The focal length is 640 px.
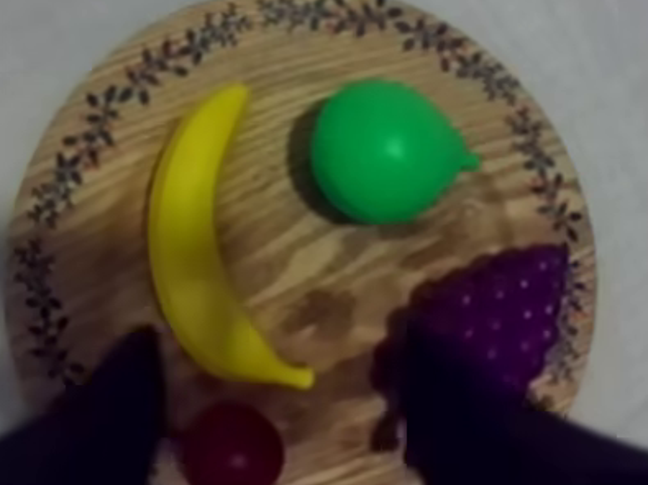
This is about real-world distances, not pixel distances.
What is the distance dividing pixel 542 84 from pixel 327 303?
0.623 feet

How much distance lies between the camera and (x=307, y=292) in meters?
0.334

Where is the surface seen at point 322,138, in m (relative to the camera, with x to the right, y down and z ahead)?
(-0.001, -0.048, 0.291)

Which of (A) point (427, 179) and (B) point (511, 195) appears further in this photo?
(B) point (511, 195)

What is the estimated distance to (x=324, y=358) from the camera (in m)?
0.333

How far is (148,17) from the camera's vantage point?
1.083 feet

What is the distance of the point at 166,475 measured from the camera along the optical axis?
1.009 ft

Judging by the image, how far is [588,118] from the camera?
373 mm

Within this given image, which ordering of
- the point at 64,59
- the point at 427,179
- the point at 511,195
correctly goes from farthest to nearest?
the point at 511,195 → the point at 64,59 → the point at 427,179

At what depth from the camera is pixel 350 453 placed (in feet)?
1.090

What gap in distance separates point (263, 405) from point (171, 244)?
0.100m

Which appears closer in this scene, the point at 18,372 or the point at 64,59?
the point at 18,372

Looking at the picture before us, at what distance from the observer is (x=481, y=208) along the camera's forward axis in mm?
352

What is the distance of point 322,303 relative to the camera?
1.098 ft

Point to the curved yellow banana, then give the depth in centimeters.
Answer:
(191, 249), 29.1 centimeters

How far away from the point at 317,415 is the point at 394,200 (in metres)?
0.124

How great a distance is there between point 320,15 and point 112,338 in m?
0.207

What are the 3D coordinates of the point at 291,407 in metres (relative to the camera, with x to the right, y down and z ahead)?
(-0.017, 0.087, 0.328)
